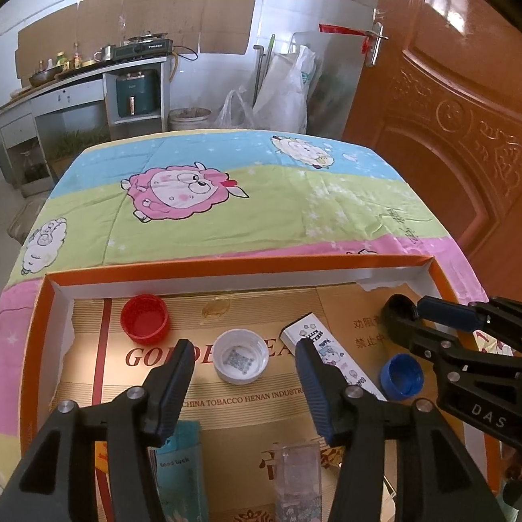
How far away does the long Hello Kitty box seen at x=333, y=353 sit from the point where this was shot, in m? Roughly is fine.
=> The depth is 0.13 m.
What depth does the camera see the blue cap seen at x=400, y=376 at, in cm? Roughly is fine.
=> About 13 cm.
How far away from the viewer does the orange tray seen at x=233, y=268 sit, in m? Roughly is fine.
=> 0.15 m from the camera.
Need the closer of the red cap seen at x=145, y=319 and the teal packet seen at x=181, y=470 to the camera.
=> Looks like the teal packet.
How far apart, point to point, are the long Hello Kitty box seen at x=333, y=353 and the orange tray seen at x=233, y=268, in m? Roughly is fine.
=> approx 0.08 m
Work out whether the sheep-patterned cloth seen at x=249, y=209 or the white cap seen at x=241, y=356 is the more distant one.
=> It would be the sheep-patterned cloth.
